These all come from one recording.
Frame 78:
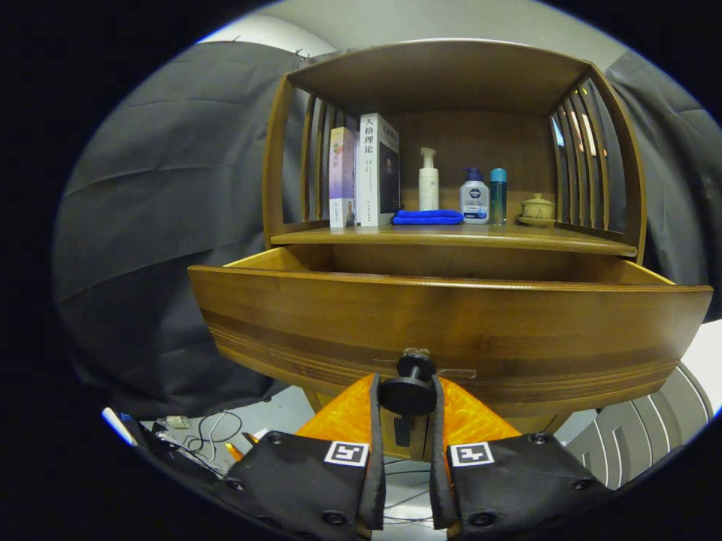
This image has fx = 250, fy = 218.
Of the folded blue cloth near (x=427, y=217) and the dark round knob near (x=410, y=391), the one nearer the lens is the dark round knob.
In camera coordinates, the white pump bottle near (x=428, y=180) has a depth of 18.9 in.
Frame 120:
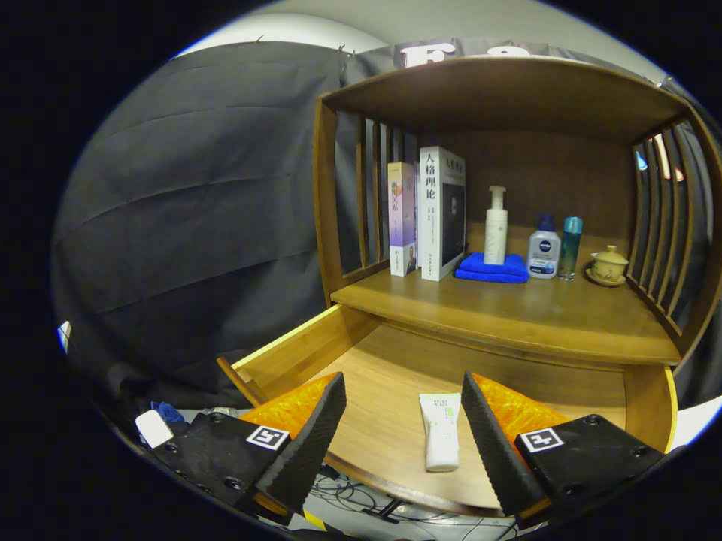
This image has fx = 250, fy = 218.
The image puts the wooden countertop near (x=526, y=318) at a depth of 10.0 in.
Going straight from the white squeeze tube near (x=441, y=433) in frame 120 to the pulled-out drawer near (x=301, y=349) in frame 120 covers 9.1 in.
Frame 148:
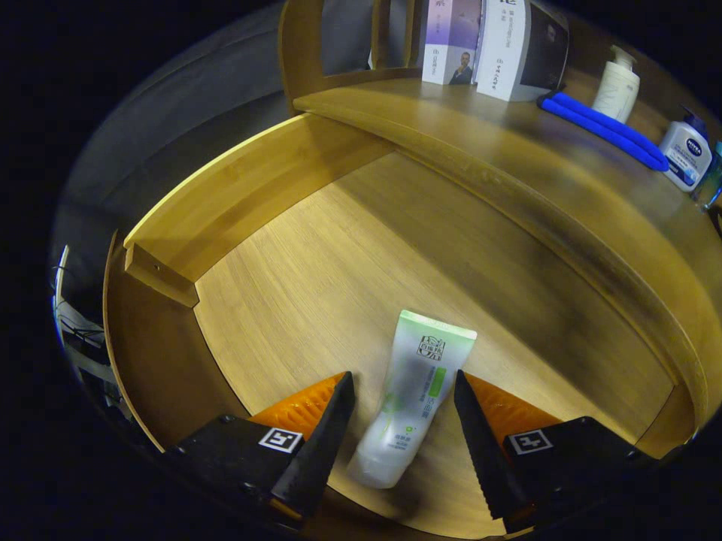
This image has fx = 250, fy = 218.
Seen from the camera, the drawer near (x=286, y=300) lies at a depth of 7.7 in.
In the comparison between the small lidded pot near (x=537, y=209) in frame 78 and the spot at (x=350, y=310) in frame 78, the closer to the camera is the spot at (x=350, y=310) in frame 78.
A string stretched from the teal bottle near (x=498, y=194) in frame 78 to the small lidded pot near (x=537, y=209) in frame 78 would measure 3.6 in.
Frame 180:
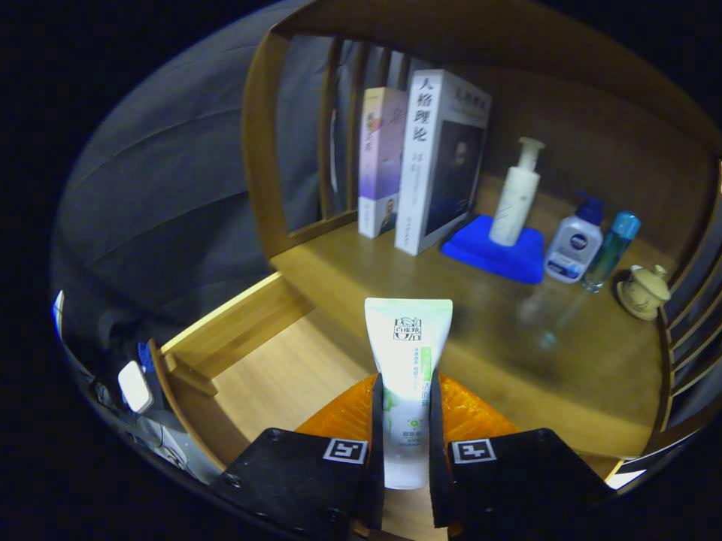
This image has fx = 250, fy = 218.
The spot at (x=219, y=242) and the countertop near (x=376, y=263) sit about 30.3 in from each other.
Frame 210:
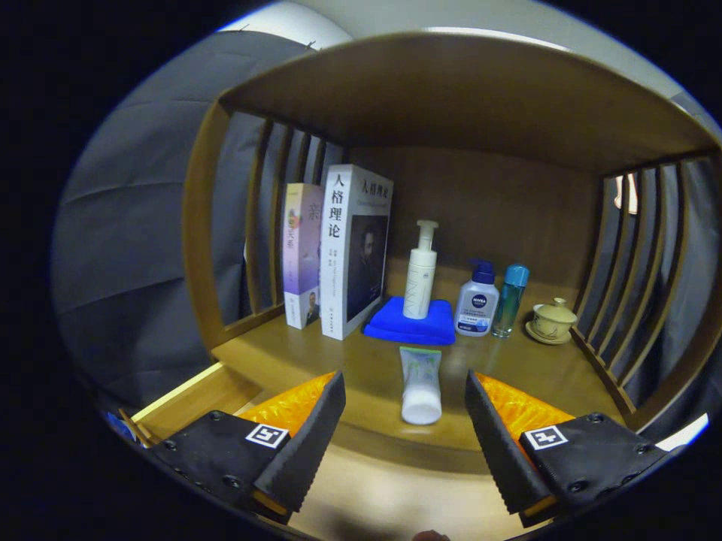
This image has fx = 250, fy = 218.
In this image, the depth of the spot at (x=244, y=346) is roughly 12.1 in.
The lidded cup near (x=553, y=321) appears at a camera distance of 11.2 in.
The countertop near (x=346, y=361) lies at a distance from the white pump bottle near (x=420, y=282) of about 7.0 in.
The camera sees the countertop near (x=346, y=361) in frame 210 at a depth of 11.6 in.
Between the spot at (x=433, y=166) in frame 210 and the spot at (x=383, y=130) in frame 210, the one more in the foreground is the spot at (x=383, y=130) in frame 210.
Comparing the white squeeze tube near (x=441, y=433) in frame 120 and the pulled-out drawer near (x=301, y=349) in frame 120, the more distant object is the pulled-out drawer.
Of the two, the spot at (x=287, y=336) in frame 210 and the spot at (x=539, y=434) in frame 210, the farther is the spot at (x=287, y=336) in frame 210.
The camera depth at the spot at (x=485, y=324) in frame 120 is 10.3 in.
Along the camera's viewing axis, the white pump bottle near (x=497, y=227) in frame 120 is 16.3 in out.
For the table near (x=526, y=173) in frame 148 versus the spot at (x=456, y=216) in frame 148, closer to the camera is the table near (x=526, y=173) in frame 148.
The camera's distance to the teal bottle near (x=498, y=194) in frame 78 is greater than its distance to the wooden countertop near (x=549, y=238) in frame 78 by 7.7 in.
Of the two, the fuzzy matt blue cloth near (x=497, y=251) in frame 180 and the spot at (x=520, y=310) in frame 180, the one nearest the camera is the spot at (x=520, y=310) in frame 180.
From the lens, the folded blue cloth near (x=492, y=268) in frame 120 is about 15.3 in away.
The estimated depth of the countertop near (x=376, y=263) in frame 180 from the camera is 12.0 in.
